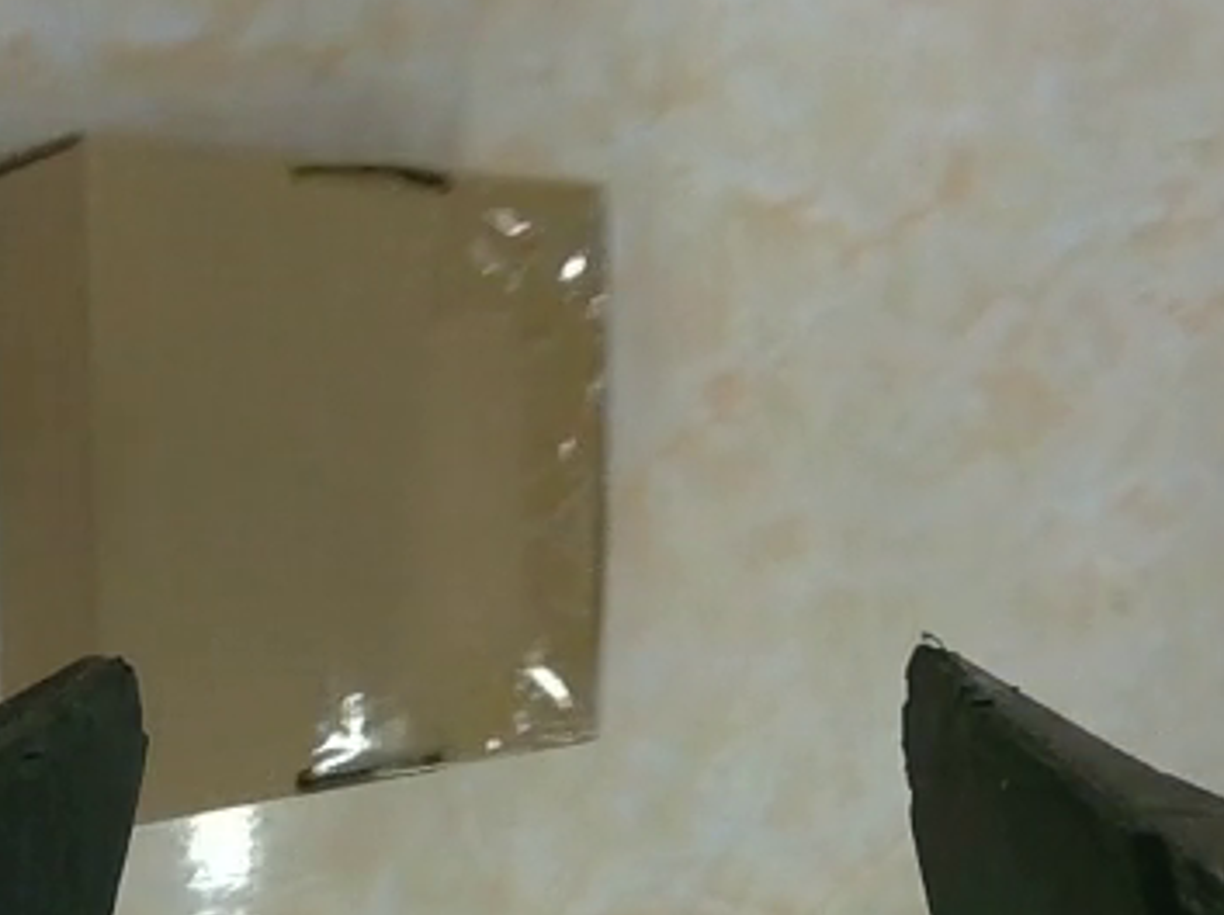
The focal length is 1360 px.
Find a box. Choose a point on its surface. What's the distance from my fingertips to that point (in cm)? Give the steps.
Where the fingertips would meet: at (515, 689), depth: about 14.9 cm
Box: at (299, 389), depth: about 22.9 cm
Forward = object depth - fingertip depth = 22.9 - 14.9 = 8.0 cm
Right of the fingertips: about -3.6 cm
Down from the fingertips: about -4.0 cm
Total distance = sqrt(forward^2 + right^2 + down^2) = sqrt(8.0^2 + (-3.6)^2 + (-4.0)^2) = 9.6 cm
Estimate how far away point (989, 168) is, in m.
0.417
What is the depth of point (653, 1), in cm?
33.9
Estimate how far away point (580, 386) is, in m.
0.263
